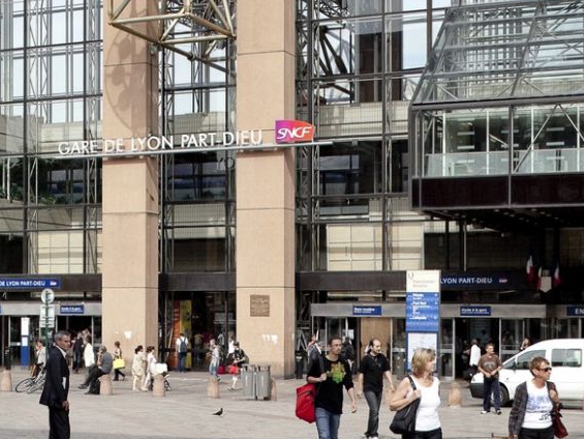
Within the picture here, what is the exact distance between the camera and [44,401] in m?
17.3

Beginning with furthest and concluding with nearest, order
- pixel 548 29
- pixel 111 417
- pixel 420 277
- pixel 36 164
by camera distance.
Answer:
1. pixel 36 164
2. pixel 548 29
3. pixel 420 277
4. pixel 111 417

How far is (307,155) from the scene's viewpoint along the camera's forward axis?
50302 millimetres

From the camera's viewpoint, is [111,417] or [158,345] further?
[158,345]

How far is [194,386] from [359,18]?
46.9ft

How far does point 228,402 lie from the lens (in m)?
34.3

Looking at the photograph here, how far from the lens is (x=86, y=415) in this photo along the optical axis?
2870 centimetres

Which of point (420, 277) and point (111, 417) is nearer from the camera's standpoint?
point (111, 417)

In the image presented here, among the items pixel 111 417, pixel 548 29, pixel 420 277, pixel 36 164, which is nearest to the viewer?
pixel 111 417

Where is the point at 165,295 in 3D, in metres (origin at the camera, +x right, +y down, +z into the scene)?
(-4.40, 2.65, 52.59)

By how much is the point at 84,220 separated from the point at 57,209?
1.33 m

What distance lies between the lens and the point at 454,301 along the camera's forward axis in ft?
160

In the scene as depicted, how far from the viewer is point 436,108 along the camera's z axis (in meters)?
41.6

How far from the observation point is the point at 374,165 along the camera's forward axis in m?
49.5

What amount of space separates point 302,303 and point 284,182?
5345 millimetres

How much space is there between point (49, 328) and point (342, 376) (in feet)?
76.4

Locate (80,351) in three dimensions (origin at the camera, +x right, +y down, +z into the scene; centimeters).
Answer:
(-728, 454, 5163)

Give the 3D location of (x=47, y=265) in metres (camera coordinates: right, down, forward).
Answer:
(-8.92, 1.68, 54.62)

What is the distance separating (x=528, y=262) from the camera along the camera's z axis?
152 ft

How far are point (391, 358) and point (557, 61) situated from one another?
1149 cm

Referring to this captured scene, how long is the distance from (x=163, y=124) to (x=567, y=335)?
1519cm

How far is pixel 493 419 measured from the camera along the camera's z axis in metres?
29.4
